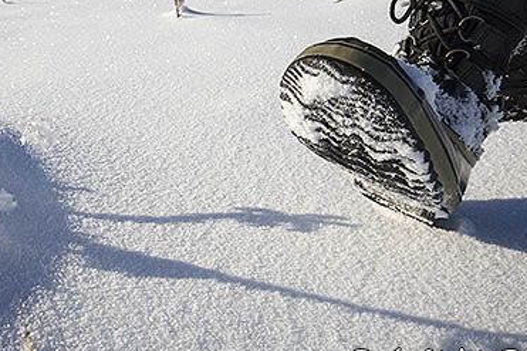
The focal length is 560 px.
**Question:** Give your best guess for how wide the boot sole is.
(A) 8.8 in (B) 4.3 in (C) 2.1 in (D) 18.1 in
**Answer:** B

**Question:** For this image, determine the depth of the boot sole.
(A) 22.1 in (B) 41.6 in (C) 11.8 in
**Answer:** A

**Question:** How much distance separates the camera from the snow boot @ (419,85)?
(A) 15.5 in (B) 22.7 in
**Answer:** B

